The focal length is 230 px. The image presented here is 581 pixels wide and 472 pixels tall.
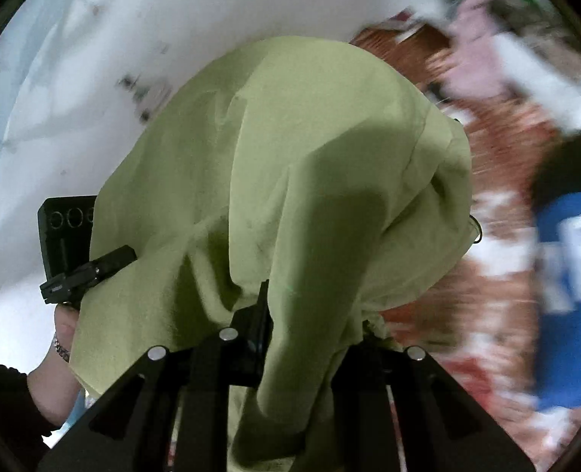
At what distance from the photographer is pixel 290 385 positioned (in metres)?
0.063

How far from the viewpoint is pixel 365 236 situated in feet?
0.223

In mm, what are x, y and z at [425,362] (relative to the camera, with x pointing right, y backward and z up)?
(44, -59, -42)

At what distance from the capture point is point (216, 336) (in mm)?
75

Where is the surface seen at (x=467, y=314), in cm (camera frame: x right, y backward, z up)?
(26.1, -25.5, -11.6)

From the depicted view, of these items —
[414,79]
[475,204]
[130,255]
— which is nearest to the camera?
[130,255]

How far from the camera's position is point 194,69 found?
64.2cm

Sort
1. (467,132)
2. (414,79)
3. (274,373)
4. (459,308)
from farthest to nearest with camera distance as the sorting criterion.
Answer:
(414,79), (467,132), (459,308), (274,373)

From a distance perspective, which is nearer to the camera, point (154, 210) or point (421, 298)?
point (154, 210)

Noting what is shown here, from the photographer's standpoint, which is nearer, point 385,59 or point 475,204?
point 475,204

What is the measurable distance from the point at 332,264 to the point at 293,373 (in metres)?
0.036

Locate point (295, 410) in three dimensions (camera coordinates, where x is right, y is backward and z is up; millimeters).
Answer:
(2, -61, -58)

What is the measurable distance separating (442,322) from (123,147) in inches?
50.48

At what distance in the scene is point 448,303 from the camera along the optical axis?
28.2 centimetres

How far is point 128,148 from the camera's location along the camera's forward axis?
0.847 meters

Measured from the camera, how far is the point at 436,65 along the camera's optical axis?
1.434 ft

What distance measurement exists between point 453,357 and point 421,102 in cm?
32.4

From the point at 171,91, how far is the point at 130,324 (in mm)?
930

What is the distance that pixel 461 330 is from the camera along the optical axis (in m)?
0.250

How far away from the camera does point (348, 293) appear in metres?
0.068

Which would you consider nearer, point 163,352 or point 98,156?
point 163,352

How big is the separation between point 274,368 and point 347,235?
0.047m

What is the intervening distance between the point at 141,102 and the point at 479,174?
1124 millimetres
